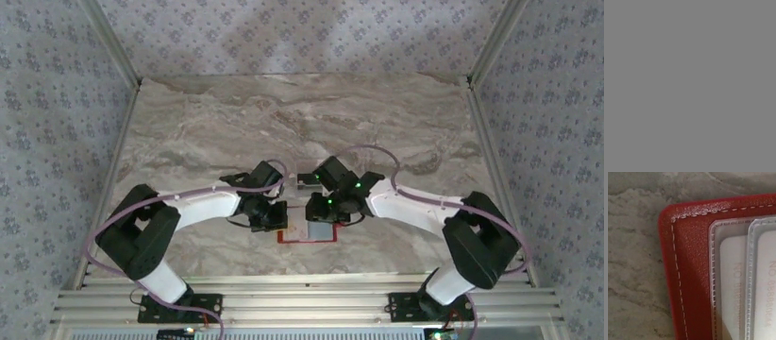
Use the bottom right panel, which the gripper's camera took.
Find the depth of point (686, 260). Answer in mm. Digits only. 74
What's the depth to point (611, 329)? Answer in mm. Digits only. 78
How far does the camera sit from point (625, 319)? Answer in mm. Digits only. 78
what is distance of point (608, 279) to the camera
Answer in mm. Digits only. 72
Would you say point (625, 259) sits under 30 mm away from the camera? no
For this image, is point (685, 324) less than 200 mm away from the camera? yes
